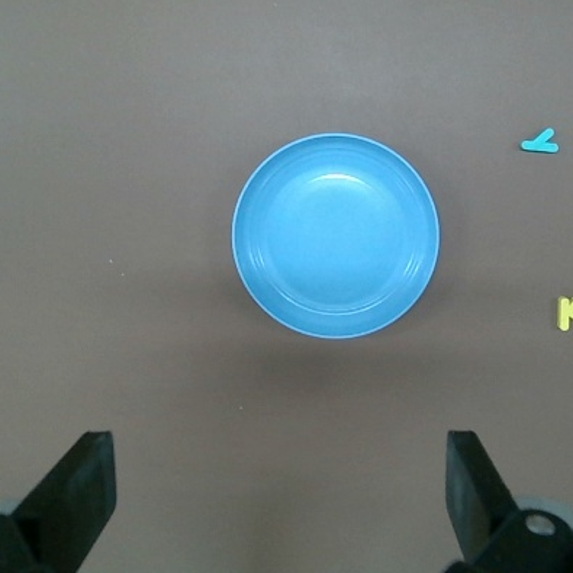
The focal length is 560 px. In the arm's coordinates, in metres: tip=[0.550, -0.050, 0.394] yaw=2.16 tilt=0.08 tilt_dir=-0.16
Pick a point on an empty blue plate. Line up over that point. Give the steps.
Empty blue plate: at (337, 235)
Where the gripper would land: (330, 234)
Gap right in the picture ~ 0.007 m
Gap up in the picture ~ -0.001 m
Picture right, in the arm's axes = (cos(yaw), sin(yaw)) = (cos(2.16), sin(2.16)) = (-0.556, 0.831)
Picture up, in the arm's axes = (-sin(yaw), cos(yaw)) = (-0.831, -0.556)
Move = gap right * picture right + gap up * picture up = 0.007 * (-0.556, 0.831) + (-0.001) * (-0.831, -0.556) = (-0.003, 0.006) m
Goal = tip + move = (0.550, -0.050) + (-0.003, 0.006) = (0.547, -0.044) m
Distance to move = sqrt((-0.003)**2 + 0.006**2) = 0.007 m
Lined up already (within 0.02 m)? 0.007 < 0.02, so yes
